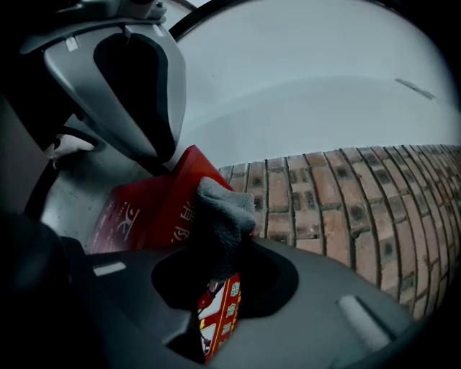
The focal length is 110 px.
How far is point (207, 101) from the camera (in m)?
0.301
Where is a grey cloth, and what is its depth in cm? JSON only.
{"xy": [225, 212], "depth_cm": 9.4}
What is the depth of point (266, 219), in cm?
23.3
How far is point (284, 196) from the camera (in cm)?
24.6
